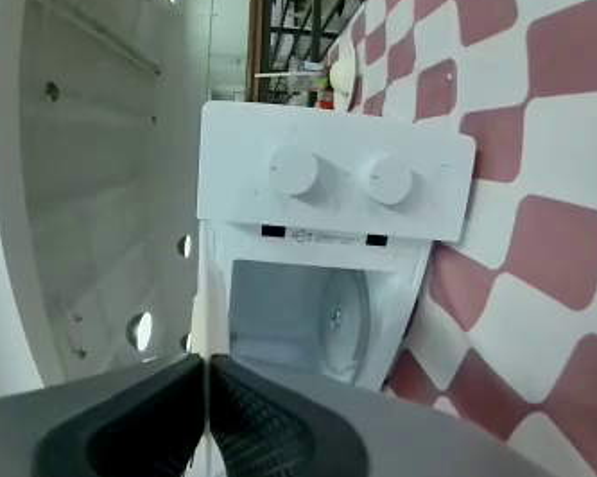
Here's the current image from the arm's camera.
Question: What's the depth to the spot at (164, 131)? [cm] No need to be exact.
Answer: 440 cm.

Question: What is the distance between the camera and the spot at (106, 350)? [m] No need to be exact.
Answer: 3.36 m.

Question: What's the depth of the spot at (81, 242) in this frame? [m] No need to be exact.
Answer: 2.68 m.

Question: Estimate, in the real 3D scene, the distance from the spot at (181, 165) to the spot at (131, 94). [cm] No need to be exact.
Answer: 165 cm.

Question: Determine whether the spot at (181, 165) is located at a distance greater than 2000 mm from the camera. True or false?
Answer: True.

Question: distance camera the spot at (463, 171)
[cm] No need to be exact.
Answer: 24 cm.

